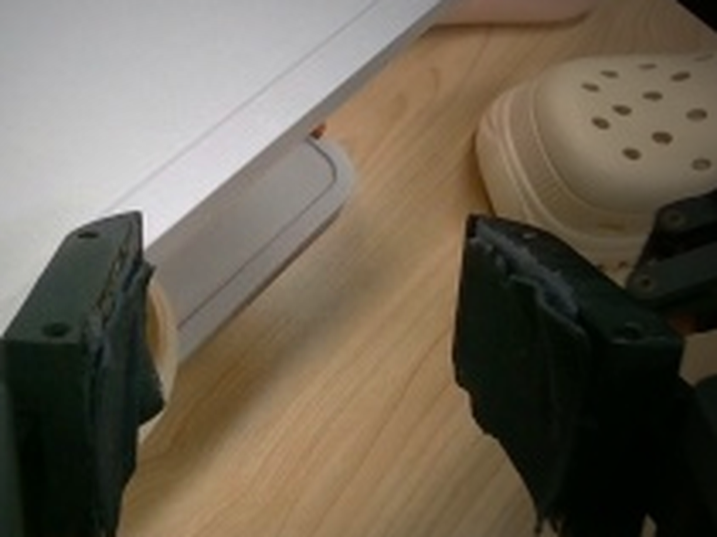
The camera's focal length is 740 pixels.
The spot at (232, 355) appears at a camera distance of 12 in.
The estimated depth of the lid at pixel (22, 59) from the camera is 5 in.
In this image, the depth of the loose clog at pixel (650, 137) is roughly 14 in.
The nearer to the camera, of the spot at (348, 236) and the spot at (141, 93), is the spot at (141, 93).
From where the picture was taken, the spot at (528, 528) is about 13 in away.
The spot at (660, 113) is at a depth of 14 in.
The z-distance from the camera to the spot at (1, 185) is 4 in.
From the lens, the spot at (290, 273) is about 13 in away.
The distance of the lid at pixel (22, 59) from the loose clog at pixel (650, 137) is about 12 in.
